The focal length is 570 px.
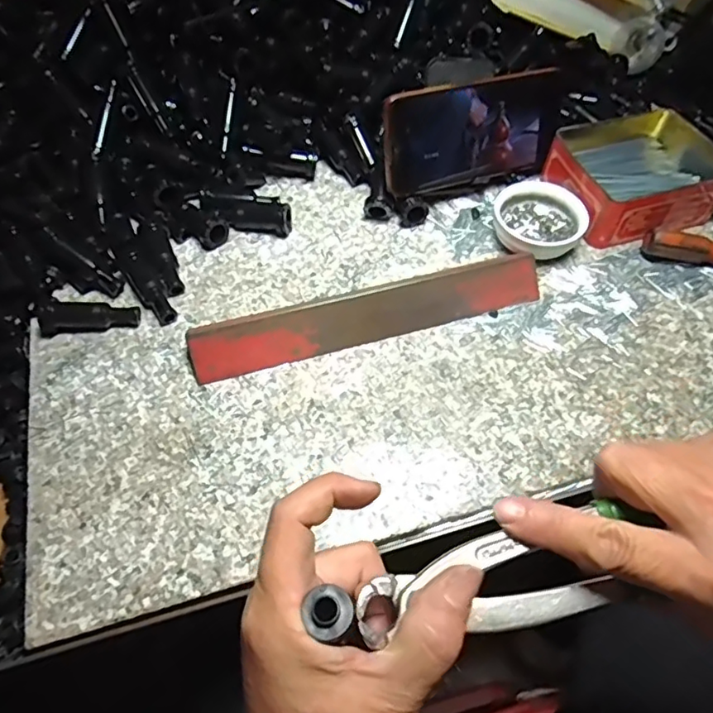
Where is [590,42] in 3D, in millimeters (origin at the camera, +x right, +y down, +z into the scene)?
(243, -325, 588)

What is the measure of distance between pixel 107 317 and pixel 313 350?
0.495 ft

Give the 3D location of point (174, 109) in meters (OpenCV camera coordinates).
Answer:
(-0.158, -0.214, 0.493)

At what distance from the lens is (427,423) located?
375 mm

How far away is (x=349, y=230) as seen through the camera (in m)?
0.48

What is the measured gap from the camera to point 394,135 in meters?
0.44

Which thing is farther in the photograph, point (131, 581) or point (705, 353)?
point (705, 353)

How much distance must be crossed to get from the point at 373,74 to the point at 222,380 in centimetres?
32.1

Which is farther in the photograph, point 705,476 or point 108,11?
point 108,11

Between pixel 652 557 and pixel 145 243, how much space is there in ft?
1.30

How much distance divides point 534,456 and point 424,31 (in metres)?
0.40

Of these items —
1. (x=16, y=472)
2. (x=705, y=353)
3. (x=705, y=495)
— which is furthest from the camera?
(x=705, y=353)

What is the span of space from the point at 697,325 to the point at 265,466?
0.33 metres

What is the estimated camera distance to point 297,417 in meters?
0.38

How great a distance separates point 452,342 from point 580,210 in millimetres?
162

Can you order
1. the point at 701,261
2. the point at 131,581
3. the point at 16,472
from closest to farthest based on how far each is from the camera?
the point at 131,581
the point at 16,472
the point at 701,261

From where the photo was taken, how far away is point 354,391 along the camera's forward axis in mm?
389

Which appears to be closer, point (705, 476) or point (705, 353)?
point (705, 476)

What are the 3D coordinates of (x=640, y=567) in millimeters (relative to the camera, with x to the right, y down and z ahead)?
(100, 74, 199)

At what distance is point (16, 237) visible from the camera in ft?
1.40

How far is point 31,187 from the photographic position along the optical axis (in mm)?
459

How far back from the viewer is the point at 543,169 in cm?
52.0

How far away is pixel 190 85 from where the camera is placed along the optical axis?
491 mm
